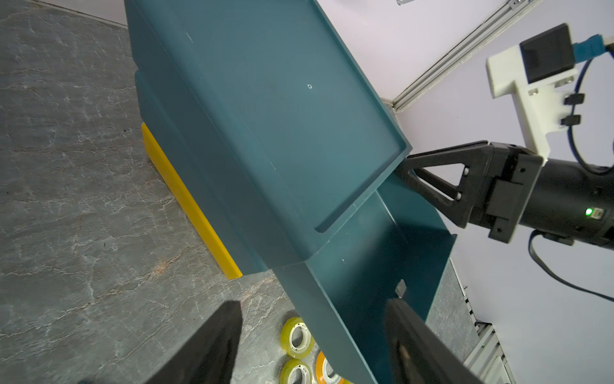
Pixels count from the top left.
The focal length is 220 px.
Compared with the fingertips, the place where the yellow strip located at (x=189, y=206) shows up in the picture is higher.
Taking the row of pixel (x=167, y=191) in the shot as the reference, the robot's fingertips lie below it.
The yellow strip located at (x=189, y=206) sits 22.0 centimetres from the gripper's fingertips.
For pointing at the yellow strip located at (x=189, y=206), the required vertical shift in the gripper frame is down.
